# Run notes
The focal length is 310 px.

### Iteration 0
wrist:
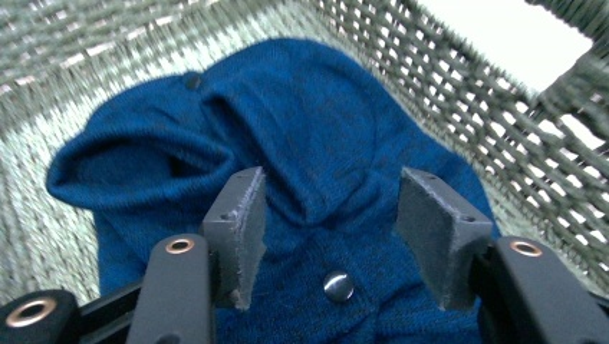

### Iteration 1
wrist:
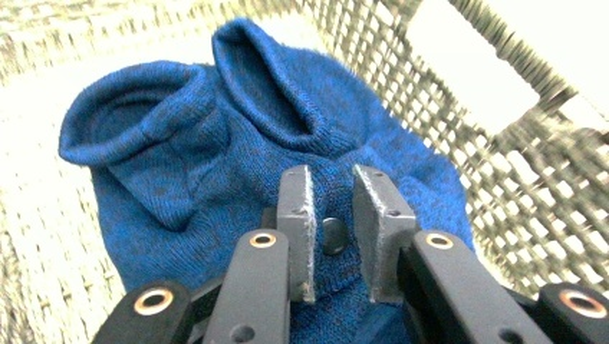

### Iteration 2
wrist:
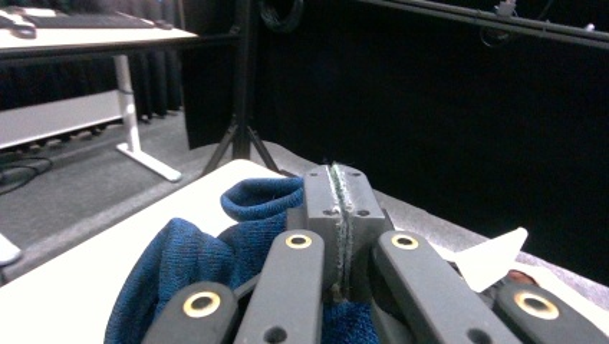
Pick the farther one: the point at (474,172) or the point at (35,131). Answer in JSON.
{"estimate": "point at (35,131)"}

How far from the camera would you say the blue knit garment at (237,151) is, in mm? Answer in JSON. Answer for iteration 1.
{"estimate_mm": 117}

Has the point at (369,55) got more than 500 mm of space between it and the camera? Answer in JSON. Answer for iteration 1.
{"estimate": false}

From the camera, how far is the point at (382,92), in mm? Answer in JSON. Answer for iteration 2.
{"estimate_mm": 1304}

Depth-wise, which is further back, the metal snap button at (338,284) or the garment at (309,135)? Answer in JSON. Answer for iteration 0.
{"estimate": "garment"}

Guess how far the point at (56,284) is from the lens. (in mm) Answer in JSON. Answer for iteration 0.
{"estimate_mm": 171}

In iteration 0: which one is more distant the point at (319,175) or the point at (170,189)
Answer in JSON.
{"estimate": "point at (319,175)"}

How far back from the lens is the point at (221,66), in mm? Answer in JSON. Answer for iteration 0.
{"estimate_mm": 200}

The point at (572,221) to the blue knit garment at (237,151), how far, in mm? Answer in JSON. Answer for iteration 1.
{"estimate_mm": 163}

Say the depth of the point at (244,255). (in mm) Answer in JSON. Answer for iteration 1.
{"estimate_mm": 66}

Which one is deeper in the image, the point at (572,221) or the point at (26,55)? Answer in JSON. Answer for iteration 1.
{"estimate": "point at (26,55)"}

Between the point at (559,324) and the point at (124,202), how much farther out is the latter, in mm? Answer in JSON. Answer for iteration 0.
{"estimate_mm": 91}

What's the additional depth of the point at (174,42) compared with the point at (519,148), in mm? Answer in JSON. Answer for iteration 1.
{"estimate_mm": 87}

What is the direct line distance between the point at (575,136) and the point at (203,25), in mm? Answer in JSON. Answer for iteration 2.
{"estimate_mm": 1512}

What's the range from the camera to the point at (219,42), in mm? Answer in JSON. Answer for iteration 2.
{"estimate_mm": 1400}

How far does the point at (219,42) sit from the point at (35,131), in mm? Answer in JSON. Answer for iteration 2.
{"estimate_mm": 973}

